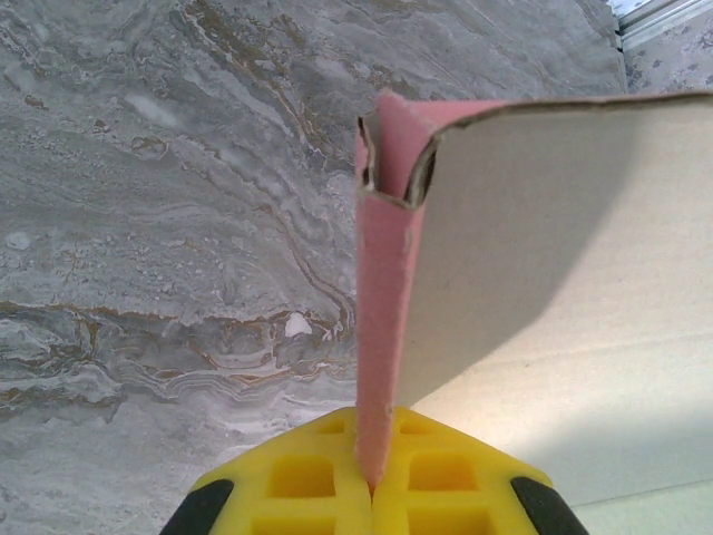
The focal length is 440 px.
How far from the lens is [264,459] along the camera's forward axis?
0.225 ft

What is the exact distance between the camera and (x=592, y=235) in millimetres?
82

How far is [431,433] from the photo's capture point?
7.6 cm

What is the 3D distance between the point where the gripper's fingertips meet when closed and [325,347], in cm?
25.4

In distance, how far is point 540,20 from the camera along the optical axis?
1.832 feet

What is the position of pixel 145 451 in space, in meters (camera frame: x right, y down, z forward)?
(-0.134, 0.114, 0.268)

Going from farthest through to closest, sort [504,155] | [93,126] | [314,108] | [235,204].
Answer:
[314,108], [235,204], [93,126], [504,155]

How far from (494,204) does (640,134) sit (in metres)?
0.026

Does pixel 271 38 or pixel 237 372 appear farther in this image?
pixel 271 38

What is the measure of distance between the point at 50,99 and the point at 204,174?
96 millimetres

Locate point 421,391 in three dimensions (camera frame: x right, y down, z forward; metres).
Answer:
(0.014, 0.028, 0.100)

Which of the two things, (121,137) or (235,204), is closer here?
(121,137)

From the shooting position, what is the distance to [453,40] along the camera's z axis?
0.462 meters

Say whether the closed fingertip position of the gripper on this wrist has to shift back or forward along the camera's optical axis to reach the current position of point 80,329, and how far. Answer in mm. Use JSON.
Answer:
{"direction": "forward", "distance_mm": 164}

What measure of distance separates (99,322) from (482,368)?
247 millimetres

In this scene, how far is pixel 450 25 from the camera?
46.3 cm

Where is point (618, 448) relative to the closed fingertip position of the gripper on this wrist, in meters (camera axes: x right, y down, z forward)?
(0.075, 0.018, 0.035)

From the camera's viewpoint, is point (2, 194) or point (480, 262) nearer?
point (480, 262)

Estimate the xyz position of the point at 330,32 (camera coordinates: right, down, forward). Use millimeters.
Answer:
(-27, -204, 376)

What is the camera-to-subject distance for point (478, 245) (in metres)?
0.079

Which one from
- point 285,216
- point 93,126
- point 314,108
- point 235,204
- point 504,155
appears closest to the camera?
point 504,155

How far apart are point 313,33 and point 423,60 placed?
0.124m

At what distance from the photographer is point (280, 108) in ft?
1.126

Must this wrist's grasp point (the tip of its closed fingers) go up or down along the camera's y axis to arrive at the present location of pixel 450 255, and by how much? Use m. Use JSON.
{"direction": "up", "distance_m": 0.037}

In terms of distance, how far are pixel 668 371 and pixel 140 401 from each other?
27.4 centimetres

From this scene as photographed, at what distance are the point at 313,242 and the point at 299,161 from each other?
0.215ft

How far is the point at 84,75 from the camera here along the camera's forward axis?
0.888 ft
